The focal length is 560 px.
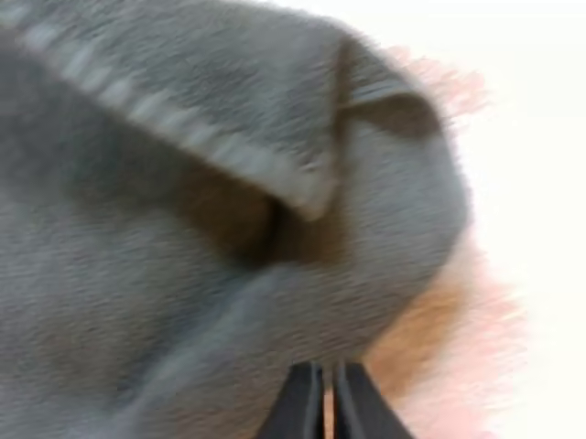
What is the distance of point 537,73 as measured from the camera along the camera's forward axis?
0.771 ft

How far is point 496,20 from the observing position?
0.233 meters

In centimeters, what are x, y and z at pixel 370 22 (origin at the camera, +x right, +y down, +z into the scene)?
(2.8, -8.2, 22.2)

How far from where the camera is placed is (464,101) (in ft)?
0.747

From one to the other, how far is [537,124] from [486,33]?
0.043 metres

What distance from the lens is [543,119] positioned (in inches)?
9.22

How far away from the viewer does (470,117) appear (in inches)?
8.98

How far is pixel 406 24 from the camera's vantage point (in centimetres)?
22.5

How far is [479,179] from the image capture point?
228mm

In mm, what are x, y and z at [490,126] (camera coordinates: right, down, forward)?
(78, -42, 230)

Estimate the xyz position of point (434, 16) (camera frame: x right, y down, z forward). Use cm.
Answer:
(5.5, -8.6, 22.8)

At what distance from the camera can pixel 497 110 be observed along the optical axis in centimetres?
23.1

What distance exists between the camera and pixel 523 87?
233 millimetres
